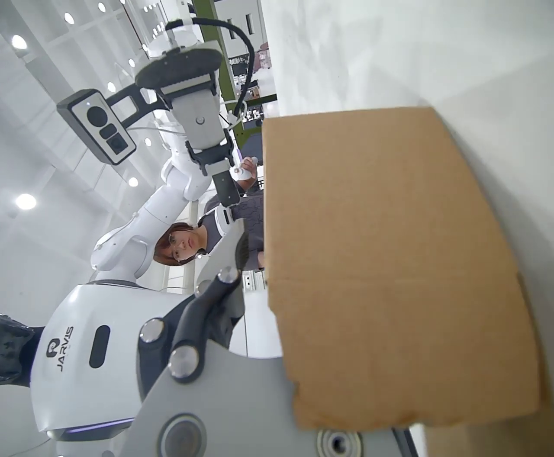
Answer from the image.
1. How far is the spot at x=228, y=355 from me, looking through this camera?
I'd say 58 millimeters.
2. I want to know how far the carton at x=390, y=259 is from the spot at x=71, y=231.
roughly 5253 millimeters
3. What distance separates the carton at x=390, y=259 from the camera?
Estimated at 61 millimeters.
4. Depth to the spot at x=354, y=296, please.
Close to 57 millimeters.
